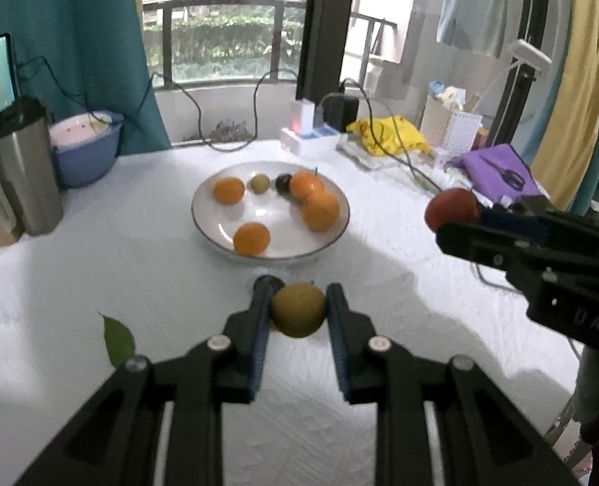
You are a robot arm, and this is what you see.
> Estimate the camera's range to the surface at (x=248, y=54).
The estimated depth of the surface at (x=248, y=54) from the camera is 46.2 cm.
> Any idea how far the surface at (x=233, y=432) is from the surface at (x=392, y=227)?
A string stretched from the surface at (x=233, y=432) to the surface at (x=392, y=227) would measure 28.6 cm.
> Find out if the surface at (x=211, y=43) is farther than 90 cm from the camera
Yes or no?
no
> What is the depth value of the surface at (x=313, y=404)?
The surface at (x=313, y=404) has a depth from the camera of 18.2 cm.
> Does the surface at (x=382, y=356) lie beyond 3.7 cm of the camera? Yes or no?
yes
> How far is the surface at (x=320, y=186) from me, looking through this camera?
In this image, the depth of the surface at (x=320, y=186) is roughly 31.9 cm.
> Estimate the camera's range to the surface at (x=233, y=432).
The surface at (x=233, y=432) is at a depth of 15.8 cm.
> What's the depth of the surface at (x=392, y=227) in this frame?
In camera coordinates, the surface at (x=392, y=227) has a depth of 33.6 cm.
